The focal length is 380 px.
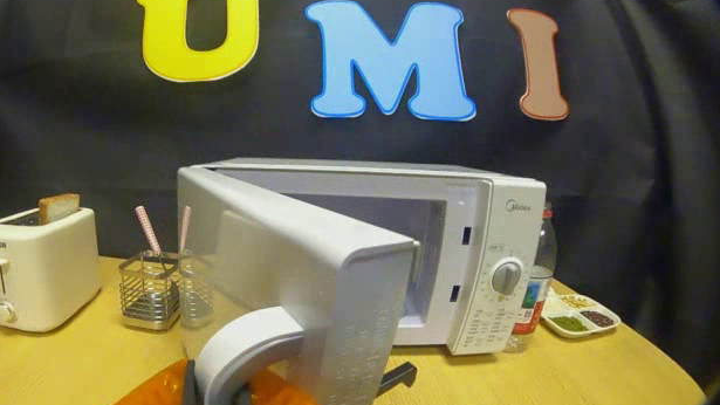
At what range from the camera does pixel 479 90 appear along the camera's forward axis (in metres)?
0.740

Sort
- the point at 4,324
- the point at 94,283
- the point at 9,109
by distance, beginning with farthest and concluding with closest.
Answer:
the point at 9,109 > the point at 94,283 > the point at 4,324

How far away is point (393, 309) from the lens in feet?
0.431

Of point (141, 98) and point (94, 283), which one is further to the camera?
point (141, 98)

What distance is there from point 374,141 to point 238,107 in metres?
0.276

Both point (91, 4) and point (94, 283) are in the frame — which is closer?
point (94, 283)

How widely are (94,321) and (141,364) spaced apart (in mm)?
139

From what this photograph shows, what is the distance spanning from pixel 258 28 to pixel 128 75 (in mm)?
302

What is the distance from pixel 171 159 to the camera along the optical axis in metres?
0.705

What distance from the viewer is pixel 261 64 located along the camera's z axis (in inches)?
27.62

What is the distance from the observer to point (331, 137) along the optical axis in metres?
0.731

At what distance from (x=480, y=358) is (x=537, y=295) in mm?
114

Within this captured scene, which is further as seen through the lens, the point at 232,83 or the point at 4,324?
the point at 232,83

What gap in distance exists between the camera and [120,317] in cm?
43.3

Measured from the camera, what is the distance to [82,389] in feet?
0.878

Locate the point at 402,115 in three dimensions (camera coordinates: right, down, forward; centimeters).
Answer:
(9.1, -19.0, 73.4)

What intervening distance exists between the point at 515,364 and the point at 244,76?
2.390 feet

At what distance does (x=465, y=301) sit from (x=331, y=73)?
532 mm

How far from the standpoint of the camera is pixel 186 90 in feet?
2.262

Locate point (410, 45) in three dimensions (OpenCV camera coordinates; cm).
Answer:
(12.6, -35.1, 71.3)

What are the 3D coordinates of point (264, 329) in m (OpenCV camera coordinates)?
(-0.030, 0.049, 0.120)

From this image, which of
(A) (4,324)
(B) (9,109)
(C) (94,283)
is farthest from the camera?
(B) (9,109)

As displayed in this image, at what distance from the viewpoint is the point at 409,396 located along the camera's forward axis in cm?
36.2
